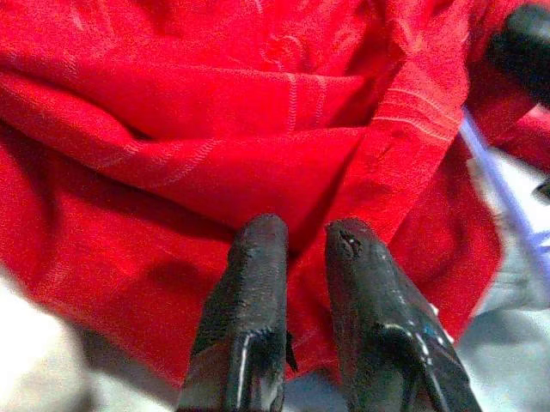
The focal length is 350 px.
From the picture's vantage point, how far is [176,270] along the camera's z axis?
0.12m

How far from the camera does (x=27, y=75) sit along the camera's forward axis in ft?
0.32

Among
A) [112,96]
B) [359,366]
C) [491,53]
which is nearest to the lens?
[359,366]

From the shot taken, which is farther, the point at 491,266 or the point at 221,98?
the point at 491,266

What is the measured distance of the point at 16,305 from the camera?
12.1 centimetres

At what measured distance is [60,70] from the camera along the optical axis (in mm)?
97

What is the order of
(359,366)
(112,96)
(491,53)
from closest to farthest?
1. (359,366)
2. (112,96)
3. (491,53)

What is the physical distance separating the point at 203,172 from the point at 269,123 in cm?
2.9

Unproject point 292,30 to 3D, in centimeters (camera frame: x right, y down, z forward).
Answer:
(0.7, -7.5, 14.7)

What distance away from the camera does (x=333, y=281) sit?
82 mm

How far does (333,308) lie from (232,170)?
0.05 m

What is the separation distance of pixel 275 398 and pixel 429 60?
0.13 m

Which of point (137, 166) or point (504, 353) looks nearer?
point (137, 166)

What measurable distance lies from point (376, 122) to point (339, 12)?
0.07 metres

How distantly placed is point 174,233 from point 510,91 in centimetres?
19.1

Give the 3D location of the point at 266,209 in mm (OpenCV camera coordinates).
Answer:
(-3, 1, 117)

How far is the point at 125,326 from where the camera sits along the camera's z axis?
0.12 m

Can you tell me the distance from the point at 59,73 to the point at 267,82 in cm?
6.1

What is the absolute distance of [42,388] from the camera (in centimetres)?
11.1

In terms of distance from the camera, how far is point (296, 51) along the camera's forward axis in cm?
14.6

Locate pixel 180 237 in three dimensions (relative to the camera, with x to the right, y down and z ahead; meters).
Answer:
(-0.036, 0.011, 0.130)

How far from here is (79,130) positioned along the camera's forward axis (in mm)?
103

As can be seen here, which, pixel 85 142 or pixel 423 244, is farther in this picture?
pixel 423 244
